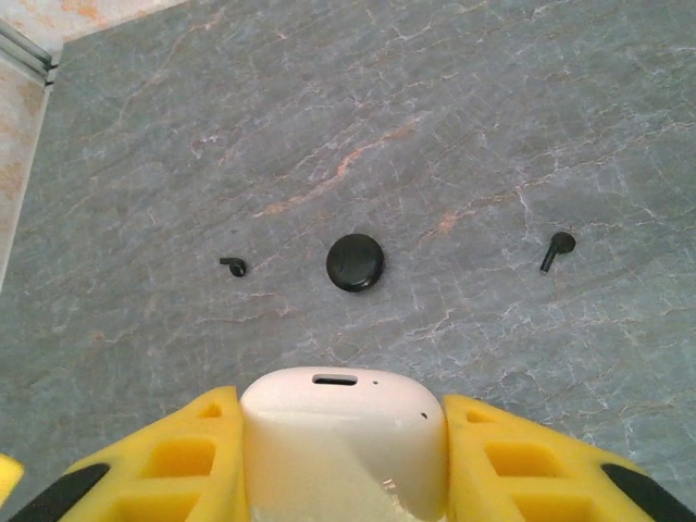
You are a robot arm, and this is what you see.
Does the white charging case located at (x=343, y=440) or the round black case located at (x=356, y=262) sit farther from the camera?
The round black case.
Hey, how wide's the round black case located at (x=356, y=262)? Report lengths in millimeters. A rough figure will do.
48 mm.
